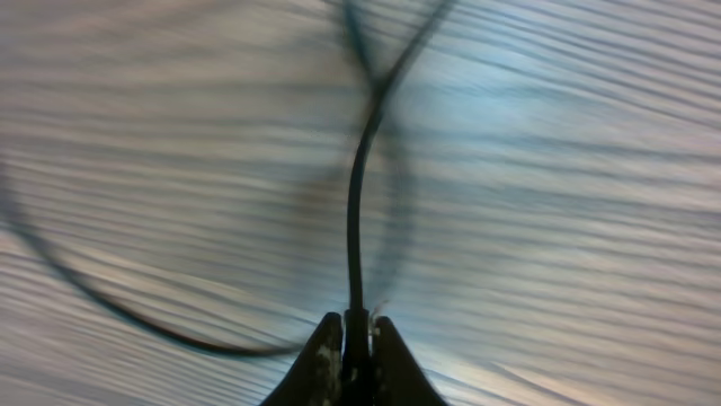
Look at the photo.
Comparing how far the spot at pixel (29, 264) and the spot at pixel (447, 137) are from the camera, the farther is the spot at pixel (29, 264).
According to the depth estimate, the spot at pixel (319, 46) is 0.144m from the camera.
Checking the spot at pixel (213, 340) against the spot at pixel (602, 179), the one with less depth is the spot at pixel (602, 179).
